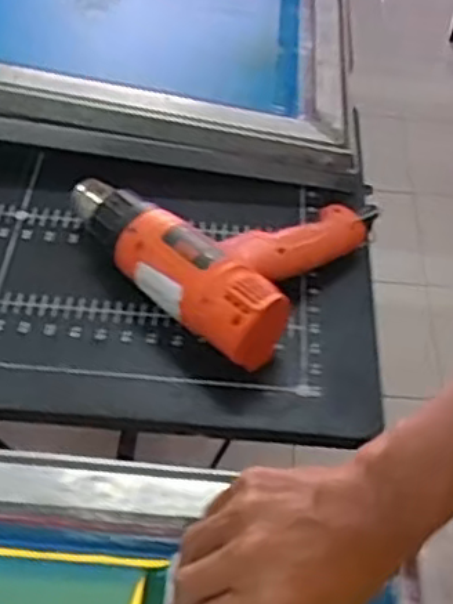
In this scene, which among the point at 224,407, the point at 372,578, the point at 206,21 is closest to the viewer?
the point at 372,578

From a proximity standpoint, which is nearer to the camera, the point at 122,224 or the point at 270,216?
the point at 122,224

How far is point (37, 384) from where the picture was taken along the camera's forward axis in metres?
0.617

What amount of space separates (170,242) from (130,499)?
0.642 ft

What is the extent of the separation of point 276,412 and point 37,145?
34.7 centimetres

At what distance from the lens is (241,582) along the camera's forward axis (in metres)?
0.399

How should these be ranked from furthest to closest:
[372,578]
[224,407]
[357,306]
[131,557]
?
[357,306], [224,407], [131,557], [372,578]

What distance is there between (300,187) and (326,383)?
225 mm

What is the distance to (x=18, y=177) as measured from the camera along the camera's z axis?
0.812 meters

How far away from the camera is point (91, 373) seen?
24.67 inches

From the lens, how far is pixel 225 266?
61.3 cm

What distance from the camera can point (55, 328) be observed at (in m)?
0.653

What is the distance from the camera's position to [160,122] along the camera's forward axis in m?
0.726

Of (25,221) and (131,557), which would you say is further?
(25,221)

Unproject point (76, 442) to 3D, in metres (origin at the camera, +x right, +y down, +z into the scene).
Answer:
(-0.112, 0.104, 0.615)

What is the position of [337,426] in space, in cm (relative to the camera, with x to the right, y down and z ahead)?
(8.1, 9.1, 60.5)

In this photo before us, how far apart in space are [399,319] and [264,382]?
1257 mm

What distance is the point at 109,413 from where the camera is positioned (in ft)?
1.982

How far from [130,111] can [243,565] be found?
0.446 m

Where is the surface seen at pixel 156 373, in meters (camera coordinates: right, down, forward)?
(-0.053, 0.055, 0.630)

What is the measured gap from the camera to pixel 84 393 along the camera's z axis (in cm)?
61.4

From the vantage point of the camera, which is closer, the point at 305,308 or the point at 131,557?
the point at 131,557
